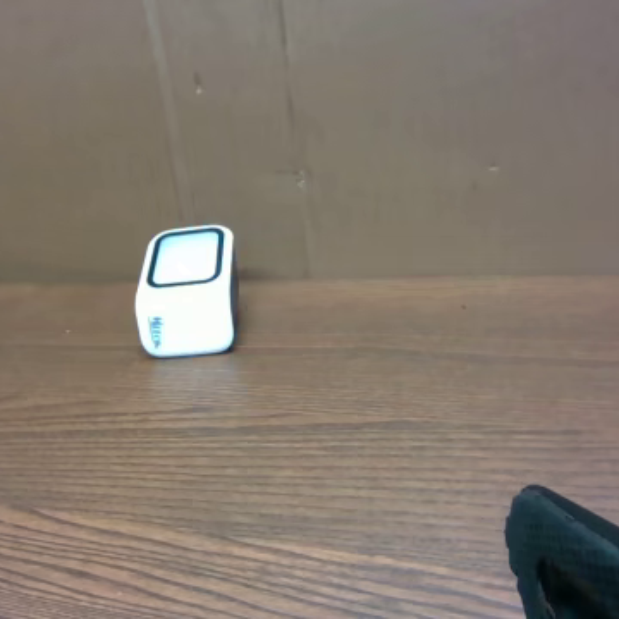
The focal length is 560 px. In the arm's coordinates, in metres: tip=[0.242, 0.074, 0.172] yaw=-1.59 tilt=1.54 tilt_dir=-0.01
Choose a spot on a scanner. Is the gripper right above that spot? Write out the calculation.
Scanner: at (184, 294)
Spot straight below the gripper: below the picture
Error right in the picture ≈ -0.076 m
Error up in the picture ≈ 0.391 m
Picture right, in the arm's axes = (cos(yaw), sin(yaw)) = (cos(-1.59), sin(-1.59)) = (-0.019, -1.000)
Picture up, in the arm's axes = (-sin(yaw), cos(yaw)) = (1.000, -0.019)
Move = error right × picture right + error up × picture up = -0.076 × (-0.019, -1.000) + 0.391 × (1.000, -0.019) = (0.392, 0.069) m
New position = tip + move = (0.242, 0.074) + (0.392, 0.069) = (0.634, 0.143) m
Length of the move = √(0.392² + 0.069²) = 0.398 m
Lined up (within 0.02 m)? 0.398 ≥ 0.02, so no
